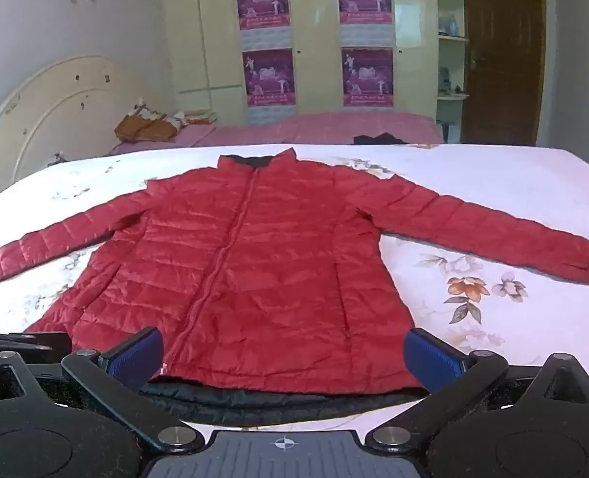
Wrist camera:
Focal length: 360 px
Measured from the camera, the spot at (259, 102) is 2631 mm away.
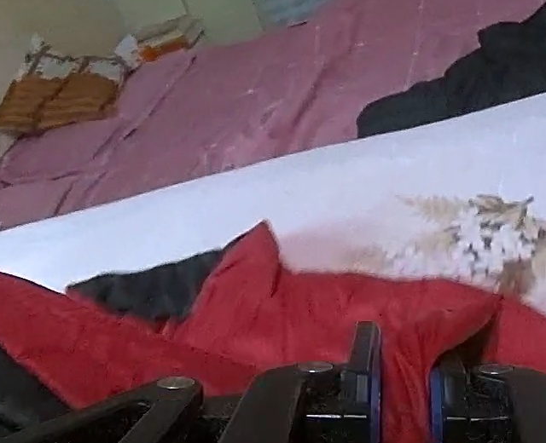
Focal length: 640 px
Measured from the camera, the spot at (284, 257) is 452 mm away.
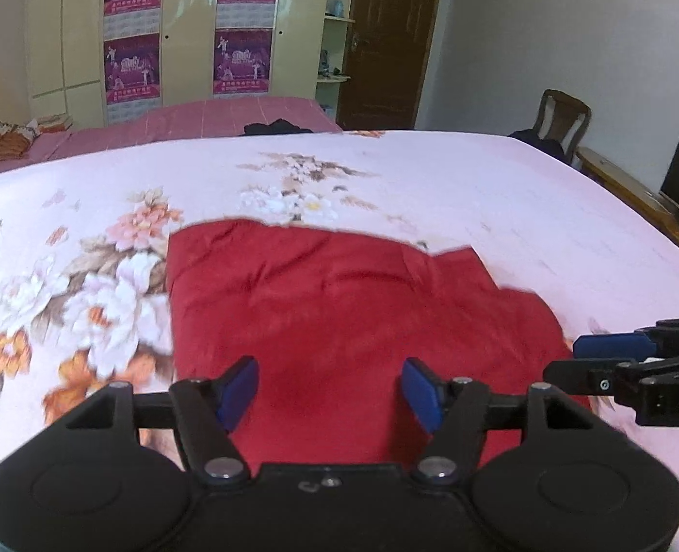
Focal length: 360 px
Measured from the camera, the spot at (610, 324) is 316 mm away.
